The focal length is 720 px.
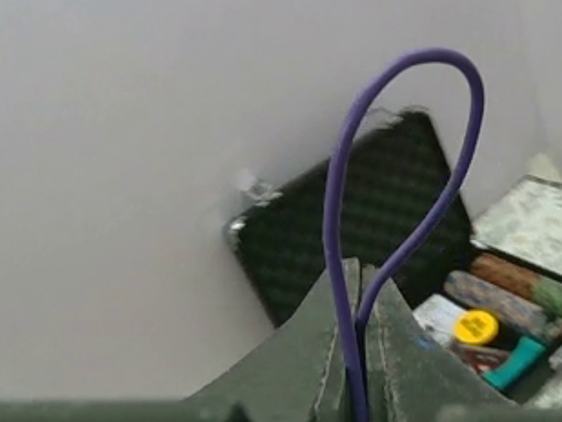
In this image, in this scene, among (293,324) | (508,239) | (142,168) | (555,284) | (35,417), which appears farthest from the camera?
(508,239)

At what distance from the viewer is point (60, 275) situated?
73.0 cm

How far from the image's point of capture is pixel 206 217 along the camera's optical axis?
800 mm

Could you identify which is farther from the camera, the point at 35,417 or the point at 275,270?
the point at 275,270

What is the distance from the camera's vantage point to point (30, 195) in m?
0.694

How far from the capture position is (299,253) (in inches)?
32.62

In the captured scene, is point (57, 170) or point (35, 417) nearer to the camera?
point (35, 417)

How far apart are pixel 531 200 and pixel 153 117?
1.919 feet

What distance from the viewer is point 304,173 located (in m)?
0.851

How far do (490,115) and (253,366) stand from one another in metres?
0.984

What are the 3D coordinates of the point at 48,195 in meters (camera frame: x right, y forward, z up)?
(-0.217, 0.703, 0.015)

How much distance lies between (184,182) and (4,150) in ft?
0.593

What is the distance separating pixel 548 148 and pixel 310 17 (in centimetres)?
50.5

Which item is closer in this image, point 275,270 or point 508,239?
point 275,270

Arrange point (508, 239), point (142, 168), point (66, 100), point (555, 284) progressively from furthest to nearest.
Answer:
point (508, 239) > point (555, 284) > point (142, 168) > point (66, 100)

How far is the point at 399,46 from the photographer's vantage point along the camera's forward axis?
2.898ft

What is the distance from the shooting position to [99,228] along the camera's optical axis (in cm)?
73.8

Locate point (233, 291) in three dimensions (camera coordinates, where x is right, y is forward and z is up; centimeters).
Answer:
(-5.3, 84.4, -9.4)

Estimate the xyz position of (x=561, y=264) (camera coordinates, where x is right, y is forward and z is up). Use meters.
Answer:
(0.365, 0.896, -0.070)

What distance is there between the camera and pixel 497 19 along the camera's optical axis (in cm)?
96.8

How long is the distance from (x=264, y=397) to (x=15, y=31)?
2.097 ft

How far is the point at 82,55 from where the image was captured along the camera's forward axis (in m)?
0.685

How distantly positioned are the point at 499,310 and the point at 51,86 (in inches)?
21.06
